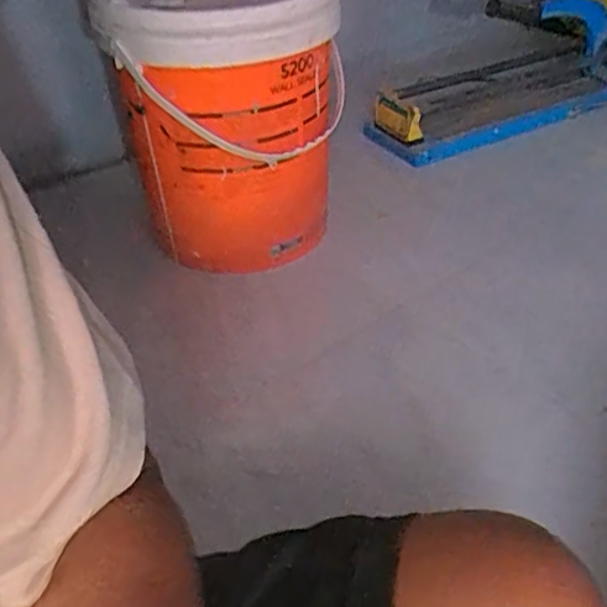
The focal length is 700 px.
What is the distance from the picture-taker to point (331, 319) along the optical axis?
3.207 ft

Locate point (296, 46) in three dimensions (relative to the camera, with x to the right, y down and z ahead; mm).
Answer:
(-8, -292, 784)

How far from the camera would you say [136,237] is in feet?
3.330

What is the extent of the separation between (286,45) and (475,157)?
0.540 metres

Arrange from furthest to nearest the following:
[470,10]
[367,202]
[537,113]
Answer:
[470,10], [537,113], [367,202]

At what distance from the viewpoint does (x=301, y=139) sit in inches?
34.71

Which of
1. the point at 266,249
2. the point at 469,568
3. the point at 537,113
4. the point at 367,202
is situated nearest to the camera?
the point at 469,568

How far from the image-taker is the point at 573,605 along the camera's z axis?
1.073 feet

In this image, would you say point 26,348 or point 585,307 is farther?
point 585,307

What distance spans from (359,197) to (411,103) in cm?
24.3

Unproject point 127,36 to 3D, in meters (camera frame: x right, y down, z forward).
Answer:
(-0.202, -0.308, 0.804)

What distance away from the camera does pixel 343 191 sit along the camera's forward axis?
1.140 m

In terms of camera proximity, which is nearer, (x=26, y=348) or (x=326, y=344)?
(x=26, y=348)

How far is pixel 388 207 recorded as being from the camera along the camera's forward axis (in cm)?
111.9

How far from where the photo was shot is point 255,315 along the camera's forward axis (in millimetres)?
1001

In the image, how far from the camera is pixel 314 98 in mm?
880

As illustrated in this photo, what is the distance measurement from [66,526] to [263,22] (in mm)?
618

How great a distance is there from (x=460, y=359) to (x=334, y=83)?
0.408 m

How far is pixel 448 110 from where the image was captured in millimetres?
1205

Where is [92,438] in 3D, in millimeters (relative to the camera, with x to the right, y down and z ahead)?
(-81, 52, 274)

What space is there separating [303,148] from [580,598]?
67.0 centimetres

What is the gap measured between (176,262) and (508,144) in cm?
64.0

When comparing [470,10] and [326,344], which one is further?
[470,10]
